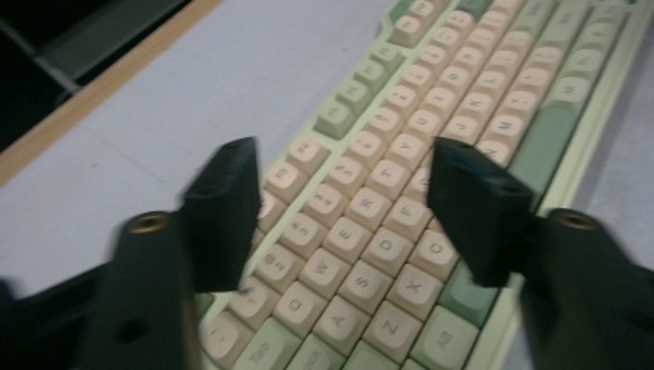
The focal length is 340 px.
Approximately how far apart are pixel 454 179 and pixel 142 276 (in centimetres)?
7.9

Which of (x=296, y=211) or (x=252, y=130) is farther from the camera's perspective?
(x=252, y=130)

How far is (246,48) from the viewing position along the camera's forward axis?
12.74 inches

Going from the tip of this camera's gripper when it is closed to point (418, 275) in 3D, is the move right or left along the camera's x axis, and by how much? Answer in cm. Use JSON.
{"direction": "right", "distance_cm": 3.3}

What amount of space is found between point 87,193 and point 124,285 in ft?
0.844

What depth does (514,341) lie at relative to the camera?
0.454 feet

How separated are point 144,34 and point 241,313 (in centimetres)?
172.4

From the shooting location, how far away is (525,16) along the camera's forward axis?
206mm

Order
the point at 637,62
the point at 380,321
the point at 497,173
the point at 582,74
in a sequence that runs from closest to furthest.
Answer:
the point at 497,173, the point at 380,321, the point at 582,74, the point at 637,62

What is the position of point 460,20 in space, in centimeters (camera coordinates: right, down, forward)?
(8.5, -10.6, 21.3)

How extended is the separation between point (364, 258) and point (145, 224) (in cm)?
9.7

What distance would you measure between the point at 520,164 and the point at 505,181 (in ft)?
0.294

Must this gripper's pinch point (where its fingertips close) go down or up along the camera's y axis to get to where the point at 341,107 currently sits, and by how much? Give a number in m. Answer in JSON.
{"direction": "up", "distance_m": 0.040}

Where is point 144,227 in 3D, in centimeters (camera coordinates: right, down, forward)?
(-4.1, 0.9, 7.4)

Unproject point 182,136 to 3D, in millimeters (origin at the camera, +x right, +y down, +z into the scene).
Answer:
(-118, -40, 273)

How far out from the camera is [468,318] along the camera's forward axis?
0.421ft

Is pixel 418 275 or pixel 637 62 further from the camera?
pixel 637 62

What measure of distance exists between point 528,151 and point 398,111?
0.067m

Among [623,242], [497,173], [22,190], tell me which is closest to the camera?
[497,173]

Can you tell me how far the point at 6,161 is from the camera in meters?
0.338

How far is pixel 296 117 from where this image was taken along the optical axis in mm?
251

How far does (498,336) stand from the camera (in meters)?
0.126

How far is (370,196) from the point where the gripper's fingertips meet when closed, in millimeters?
57

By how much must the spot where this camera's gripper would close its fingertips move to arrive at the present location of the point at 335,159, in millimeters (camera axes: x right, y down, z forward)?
(0, -9, 74)

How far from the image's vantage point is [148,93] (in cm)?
32.2

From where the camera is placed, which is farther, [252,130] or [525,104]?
[252,130]

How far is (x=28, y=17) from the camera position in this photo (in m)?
1.180
